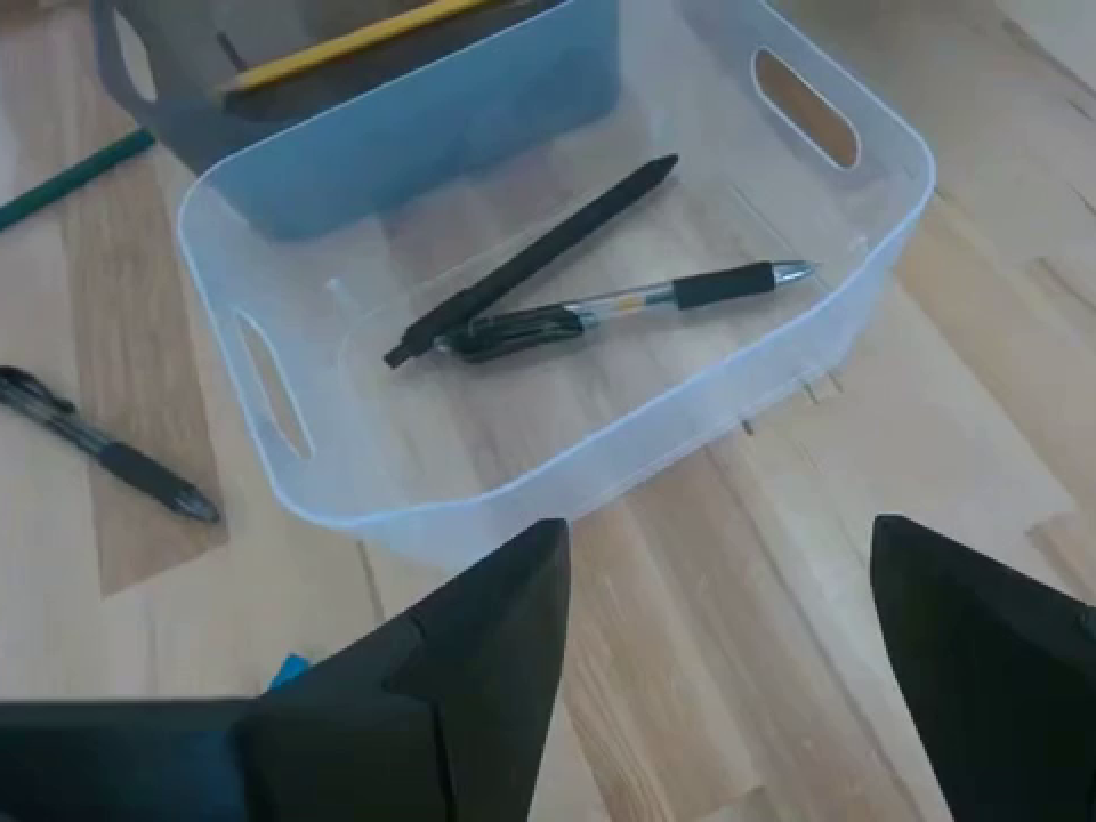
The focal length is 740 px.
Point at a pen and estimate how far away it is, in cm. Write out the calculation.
Position in the image: (512, 332)
Edges: (445, 349), (801, 260)
Span in the image = √((801 - 445)² + (349 - 260)²) = 367 px
Physical span ≈ 13.8 cm
Depth = focal length · physical span / span in the image = 740 · 13.8 / 367 = 27.8 cm
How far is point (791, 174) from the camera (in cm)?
31.4
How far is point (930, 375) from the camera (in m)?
0.266
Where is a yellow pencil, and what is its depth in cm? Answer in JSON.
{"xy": [364, 33], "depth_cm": 37.4}
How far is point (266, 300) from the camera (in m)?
0.248
